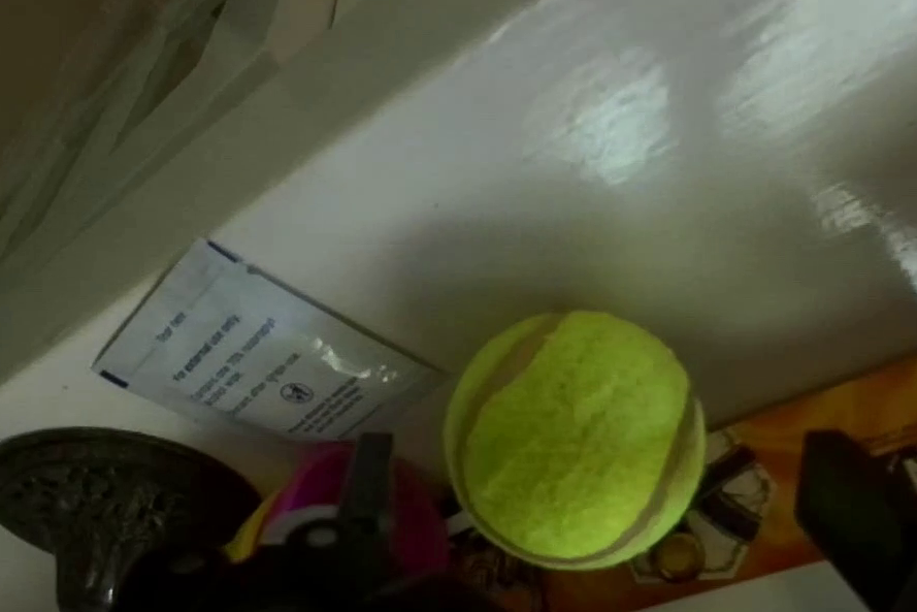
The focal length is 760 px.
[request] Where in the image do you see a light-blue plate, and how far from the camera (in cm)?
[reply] I can't spot any light-blue plate.
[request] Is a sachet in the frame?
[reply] yes
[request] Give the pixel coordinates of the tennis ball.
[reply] <575, 440>
